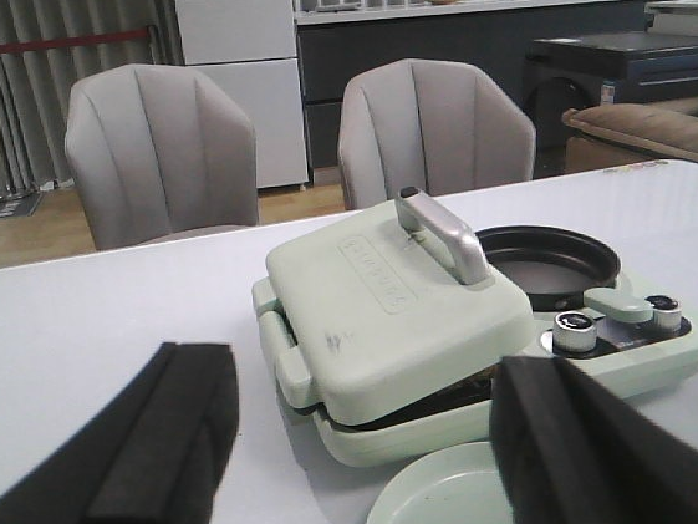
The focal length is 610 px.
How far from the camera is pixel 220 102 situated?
66.81 inches

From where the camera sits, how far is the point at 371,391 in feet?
1.337

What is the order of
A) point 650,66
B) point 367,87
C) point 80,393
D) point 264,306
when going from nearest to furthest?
1. point 264,306
2. point 80,393
3. point 367,87
4. point 650,66

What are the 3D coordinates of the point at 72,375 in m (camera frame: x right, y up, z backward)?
(-0.272, -0.111, -0.617)

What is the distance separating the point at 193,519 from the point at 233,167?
1.695m

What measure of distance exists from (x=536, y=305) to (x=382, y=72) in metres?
1.049

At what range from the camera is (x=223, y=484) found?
46.4 centimetres

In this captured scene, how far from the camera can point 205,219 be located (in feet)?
5.924

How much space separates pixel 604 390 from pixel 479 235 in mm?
589

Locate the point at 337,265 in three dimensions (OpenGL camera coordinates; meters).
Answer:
(-0.010, -0.003, -0.538)

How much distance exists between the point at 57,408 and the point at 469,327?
15.22 inches

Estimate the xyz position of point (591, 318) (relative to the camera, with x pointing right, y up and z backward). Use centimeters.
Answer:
(21.1, -4.9, -52.7)

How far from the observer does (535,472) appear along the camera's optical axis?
88mm

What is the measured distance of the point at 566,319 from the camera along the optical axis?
19.35 inches

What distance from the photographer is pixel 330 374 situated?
42.0 cm

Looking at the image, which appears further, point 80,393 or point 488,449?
point 80,393

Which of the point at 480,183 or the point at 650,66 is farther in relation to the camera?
the point at 650,66

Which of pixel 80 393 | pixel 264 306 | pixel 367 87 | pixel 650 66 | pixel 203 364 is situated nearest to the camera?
pixel 203 364

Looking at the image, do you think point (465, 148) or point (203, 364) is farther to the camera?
point (465, 148)

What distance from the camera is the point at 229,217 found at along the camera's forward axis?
5.893 feet

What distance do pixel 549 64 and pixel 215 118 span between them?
1.358 meters

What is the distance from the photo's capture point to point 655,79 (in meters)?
2.021

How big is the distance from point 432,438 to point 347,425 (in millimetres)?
66
